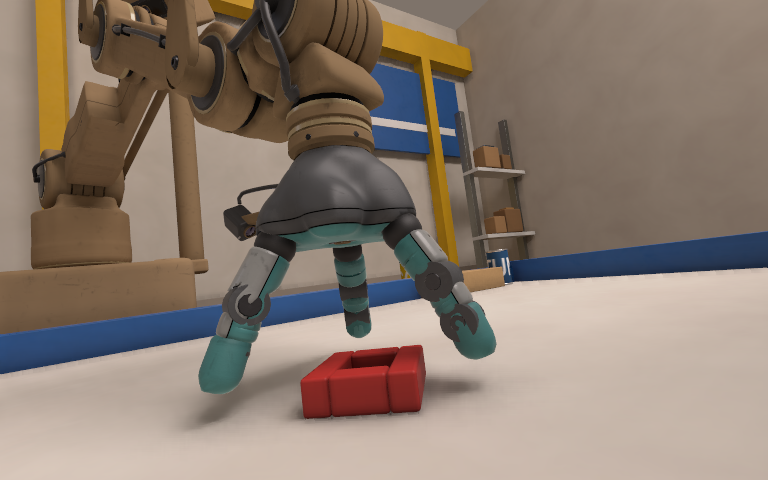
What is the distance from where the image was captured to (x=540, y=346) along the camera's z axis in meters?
0.265

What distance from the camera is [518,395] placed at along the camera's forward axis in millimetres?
176

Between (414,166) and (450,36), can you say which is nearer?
(414,166)

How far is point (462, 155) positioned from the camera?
299.0cm

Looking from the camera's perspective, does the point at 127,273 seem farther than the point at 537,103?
No

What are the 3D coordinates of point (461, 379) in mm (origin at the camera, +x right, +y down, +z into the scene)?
(46, 83, 212)

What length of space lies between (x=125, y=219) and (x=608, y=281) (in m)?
0.973

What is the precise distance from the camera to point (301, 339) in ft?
1.451

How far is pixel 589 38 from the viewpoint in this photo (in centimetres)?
265.4

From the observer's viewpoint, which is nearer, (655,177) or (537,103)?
(655,177)

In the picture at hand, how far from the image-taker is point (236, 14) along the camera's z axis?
2.497 m

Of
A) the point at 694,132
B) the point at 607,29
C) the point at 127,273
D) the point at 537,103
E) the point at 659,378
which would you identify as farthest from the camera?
the point at 537,103

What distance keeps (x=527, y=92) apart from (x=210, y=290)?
297.6cm

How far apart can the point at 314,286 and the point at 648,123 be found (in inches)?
99.26

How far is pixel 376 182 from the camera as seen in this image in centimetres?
21.2

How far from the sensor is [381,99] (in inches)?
9.82

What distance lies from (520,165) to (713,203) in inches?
54.87

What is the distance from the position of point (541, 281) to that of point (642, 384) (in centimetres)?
78.8

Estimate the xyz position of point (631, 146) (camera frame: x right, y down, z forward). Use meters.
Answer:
(1.714, -0.647, 2.459)

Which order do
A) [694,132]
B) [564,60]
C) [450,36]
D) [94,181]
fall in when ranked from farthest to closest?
[450,36], [564,60], [694,132], [94,181]

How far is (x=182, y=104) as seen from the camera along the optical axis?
0.861 meters

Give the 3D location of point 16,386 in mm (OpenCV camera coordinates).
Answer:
(-378, 151, 365)

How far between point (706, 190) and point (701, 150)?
244mm
